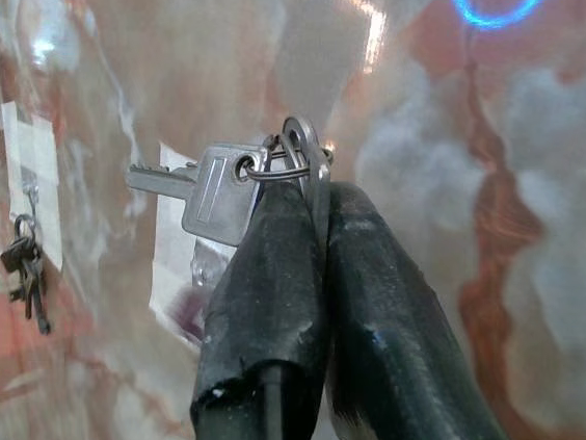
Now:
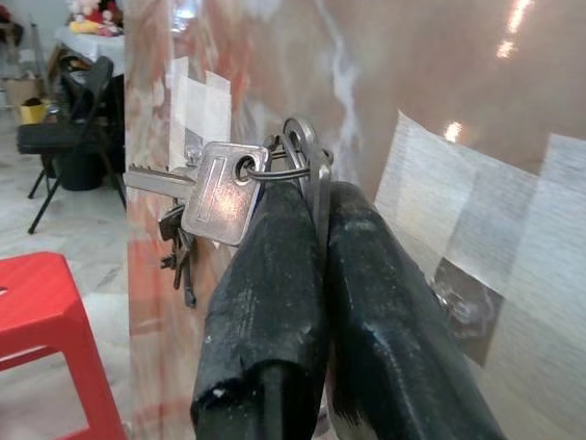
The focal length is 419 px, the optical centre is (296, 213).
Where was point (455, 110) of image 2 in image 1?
[187, 137]
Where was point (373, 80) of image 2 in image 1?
[143, 119]
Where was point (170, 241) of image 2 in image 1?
[16, 273]
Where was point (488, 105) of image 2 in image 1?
[200, 133]
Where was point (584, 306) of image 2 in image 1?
hidden
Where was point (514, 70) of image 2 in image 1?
[206, 110]
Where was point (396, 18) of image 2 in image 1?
[147, 76]
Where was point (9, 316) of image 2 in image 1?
out of view
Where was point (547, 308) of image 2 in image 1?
hidden
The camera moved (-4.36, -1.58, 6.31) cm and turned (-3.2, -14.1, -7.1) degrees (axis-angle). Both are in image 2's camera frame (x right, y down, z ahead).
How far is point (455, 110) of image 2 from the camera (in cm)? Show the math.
Match in image 1: (187, 137)
Lens distortion: small
Corrected for the turn = (187, 137) rotated by (3.2, 14.1, 7.1) degrees = (303, 109)
Disparity in x = 303 − 455 = -152 px
Pixels from centre = 303 − 296 = 7 px
Depth = (focal length × move right − pixels from centre × move ahead) ÷ disparity = (419 × (-4.36) − 7 × 6.31) ÷ (-152) = (-1826.84 − 44.17) ÷ (-152) = -1871.01 ÷ (-152) = 12.3 cm
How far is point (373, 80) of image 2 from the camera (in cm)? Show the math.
Match in image 1: (143, 119)
Lens distortion: small
Corrected for the turn = (143, 119) rotated by (3.2, 14.1, 7.1) degrees = (264, 88)
Disparity in x = 264 − 373 = -109 px
Pixels from centre = 264 − 296 = -32 px
Depth = (focal length × move right − pixels from centre × move ahead) ÷ disparity = (419 × (-4.36) − (-32) × 6.31) ÷ (-109) = (-1826.84 − (-201.92)) ÷ (-109) = -1624.92 ÷ (-109) = 14.9 cm
